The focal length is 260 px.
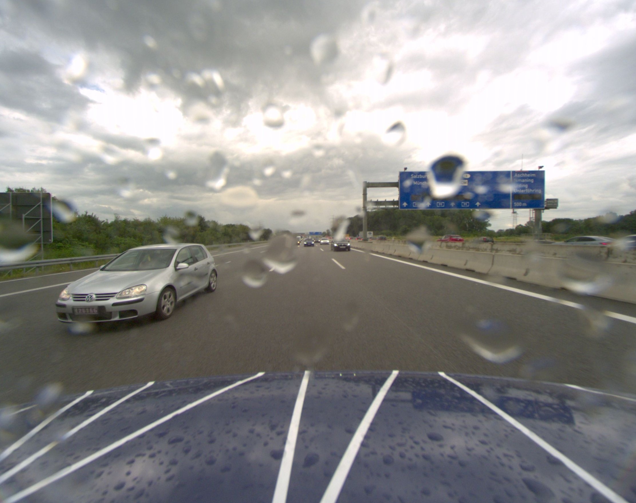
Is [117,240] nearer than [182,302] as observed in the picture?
No

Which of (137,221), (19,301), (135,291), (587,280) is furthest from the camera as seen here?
(137,221)

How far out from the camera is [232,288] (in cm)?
891

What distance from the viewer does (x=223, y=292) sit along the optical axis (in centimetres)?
814

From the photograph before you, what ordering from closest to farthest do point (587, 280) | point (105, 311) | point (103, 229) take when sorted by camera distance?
point (105, 311) → point (587, 280) → point (103, 229)

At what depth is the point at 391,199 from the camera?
130ft

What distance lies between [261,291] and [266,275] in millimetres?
3460

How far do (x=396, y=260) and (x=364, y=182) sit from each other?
26.3 meters

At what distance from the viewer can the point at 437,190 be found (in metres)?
39.1

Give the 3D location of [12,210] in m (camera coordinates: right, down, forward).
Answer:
(-18.14, -2.44, 14.63)

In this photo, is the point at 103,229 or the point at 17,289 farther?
the point at 103,229

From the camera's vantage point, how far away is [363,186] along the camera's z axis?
40.7 meters

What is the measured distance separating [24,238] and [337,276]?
18879mm

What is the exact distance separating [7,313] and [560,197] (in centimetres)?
5513

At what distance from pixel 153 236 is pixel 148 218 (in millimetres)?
5543

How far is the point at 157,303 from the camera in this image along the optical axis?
480 cm

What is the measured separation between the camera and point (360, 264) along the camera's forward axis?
1528 centimetres

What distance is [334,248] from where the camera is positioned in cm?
3060

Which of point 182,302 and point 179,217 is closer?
point 182,302

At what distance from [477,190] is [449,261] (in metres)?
33.3

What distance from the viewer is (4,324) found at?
5.38 m

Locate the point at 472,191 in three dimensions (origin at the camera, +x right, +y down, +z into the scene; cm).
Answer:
(2269, -886, 3922)

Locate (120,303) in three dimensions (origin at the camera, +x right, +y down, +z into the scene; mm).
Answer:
(-3481, 902, 4471)
